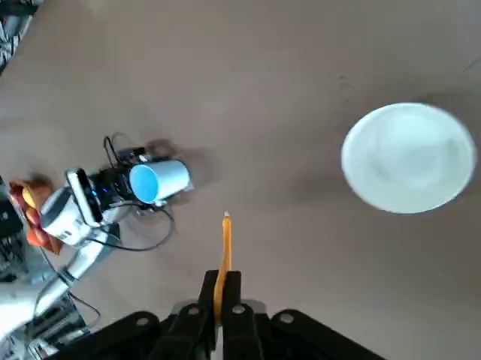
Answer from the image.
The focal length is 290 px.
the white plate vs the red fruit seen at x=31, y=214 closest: white plate
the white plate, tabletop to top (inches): 1.8
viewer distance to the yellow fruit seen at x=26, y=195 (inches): 36.6
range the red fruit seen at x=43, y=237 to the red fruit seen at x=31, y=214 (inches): 3.9
